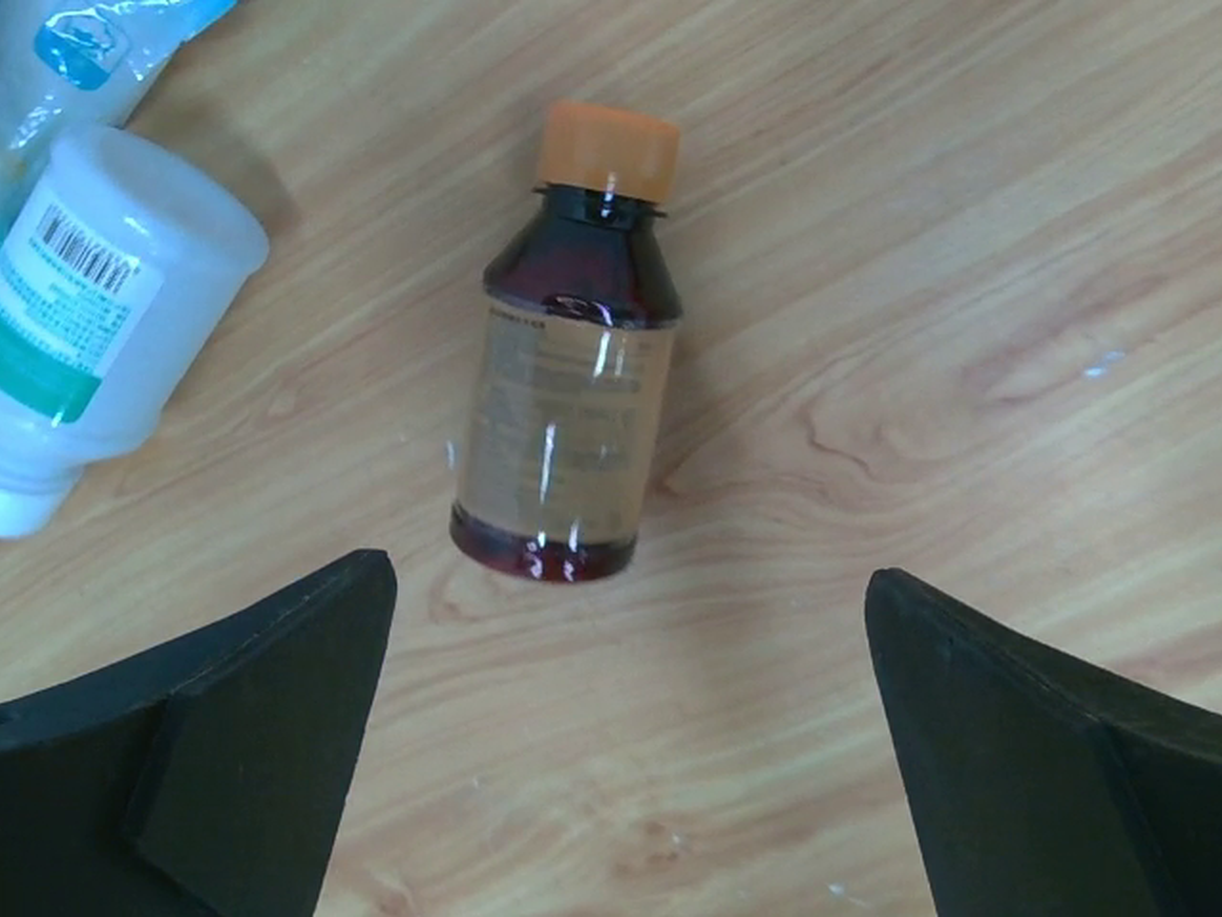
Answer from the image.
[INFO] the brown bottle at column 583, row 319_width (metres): 0.038
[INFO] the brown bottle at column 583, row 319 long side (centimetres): 9.8
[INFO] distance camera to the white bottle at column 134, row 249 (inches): 6.6
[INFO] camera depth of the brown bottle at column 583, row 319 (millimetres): 163
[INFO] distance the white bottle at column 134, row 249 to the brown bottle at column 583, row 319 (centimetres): 9.4
